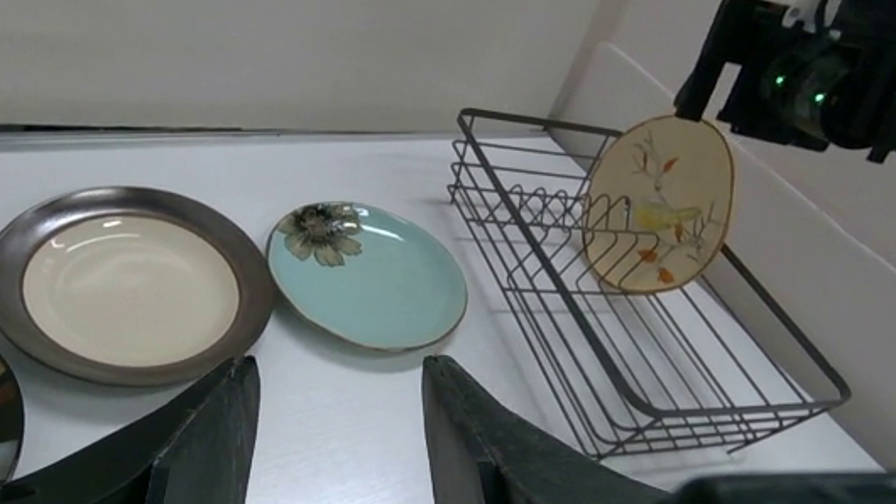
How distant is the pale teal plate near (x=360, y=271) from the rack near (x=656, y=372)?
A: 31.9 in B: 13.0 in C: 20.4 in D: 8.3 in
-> B: 13.0 in
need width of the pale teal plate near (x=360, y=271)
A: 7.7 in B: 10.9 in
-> A: 7.7 in
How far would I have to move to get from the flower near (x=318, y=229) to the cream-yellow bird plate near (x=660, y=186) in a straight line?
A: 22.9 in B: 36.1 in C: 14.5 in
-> C: 14.5 in
